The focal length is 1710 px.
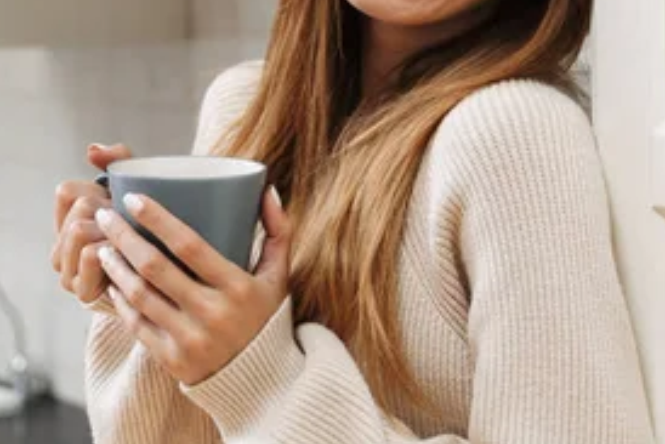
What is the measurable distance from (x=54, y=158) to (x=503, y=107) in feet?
5.33

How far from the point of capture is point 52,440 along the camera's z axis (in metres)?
2.40

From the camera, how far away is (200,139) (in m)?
1.41

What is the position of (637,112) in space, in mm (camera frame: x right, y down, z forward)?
(182, -65, 1016)

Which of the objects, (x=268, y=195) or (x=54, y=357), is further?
(x=54, y=357)

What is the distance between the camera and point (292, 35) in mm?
1299

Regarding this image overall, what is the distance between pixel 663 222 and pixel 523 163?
0.09 metres

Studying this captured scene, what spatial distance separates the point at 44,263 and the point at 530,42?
1.62 m

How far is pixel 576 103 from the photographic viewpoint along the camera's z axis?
109 cm

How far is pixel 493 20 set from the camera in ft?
4.02

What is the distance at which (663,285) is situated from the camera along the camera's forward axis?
1.02 metres

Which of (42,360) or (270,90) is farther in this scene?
(42,360)

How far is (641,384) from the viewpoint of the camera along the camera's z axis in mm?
1040

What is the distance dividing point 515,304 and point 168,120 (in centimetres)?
140

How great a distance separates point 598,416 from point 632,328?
6cm

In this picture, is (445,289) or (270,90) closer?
(445,289)

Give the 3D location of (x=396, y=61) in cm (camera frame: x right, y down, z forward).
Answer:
(5, -12, 128)

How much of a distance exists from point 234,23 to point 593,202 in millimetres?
1280

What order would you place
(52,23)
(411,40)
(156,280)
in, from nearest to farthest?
1. (156,280)
2. (411,40)
3. (52,23)

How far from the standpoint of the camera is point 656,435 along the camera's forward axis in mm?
1039

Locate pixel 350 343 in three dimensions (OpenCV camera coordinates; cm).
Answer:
(1, 8, 115)

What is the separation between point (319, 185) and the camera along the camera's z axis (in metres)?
1.23

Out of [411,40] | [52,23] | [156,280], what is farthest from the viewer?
[52,23]
